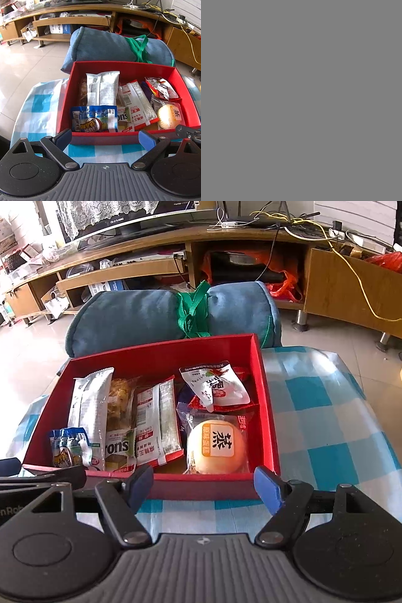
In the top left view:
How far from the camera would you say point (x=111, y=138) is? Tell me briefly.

The camera sees point (x=111, y=138) at a depth of 0.178 meters.

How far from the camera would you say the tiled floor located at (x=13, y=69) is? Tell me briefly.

The camera sees the tiled floor located at (x=13, y=69) at a depth of 0.792 meters.

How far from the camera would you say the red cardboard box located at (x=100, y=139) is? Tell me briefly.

The camera sees the red cardboard box located at (x=100, y=139) at a depth of 0.182 meters.

